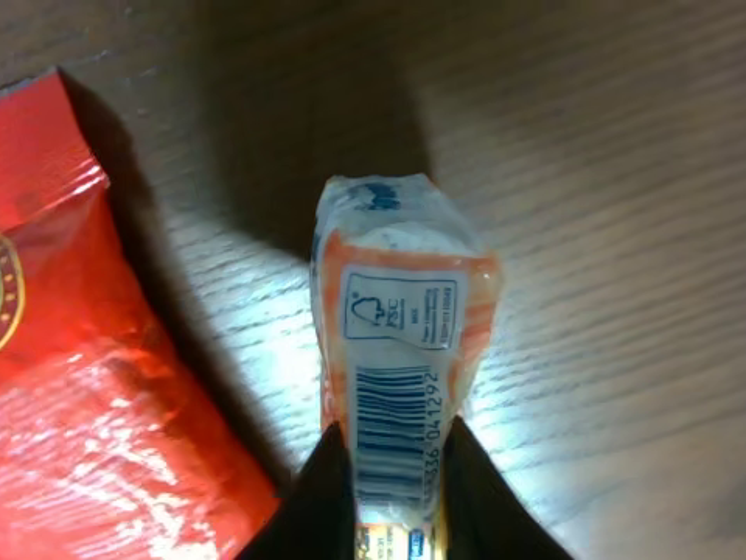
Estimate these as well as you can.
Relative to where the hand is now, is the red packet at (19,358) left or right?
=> left
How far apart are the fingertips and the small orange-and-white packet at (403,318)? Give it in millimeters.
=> about 32 millimeters
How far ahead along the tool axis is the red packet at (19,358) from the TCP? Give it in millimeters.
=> about 10 millimeters
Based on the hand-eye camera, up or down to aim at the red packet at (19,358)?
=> up
